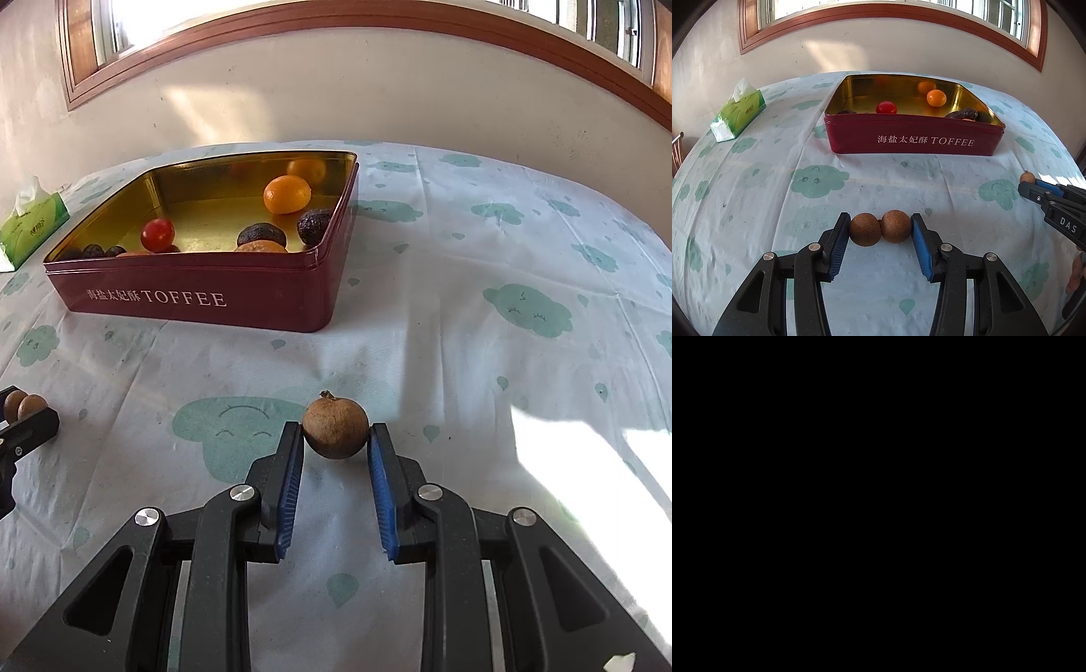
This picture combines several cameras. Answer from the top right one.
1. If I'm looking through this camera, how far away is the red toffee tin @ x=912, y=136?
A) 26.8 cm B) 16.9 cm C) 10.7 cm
B)
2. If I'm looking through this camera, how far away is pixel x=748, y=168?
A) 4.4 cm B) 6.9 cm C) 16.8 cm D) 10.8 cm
C)
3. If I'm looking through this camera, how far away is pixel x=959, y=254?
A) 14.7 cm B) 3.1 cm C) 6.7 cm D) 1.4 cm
C)
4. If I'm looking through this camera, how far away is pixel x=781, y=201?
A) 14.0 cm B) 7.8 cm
A)
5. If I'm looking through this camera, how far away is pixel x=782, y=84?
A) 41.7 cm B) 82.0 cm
A)
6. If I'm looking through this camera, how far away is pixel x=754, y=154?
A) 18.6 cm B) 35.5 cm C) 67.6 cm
A)
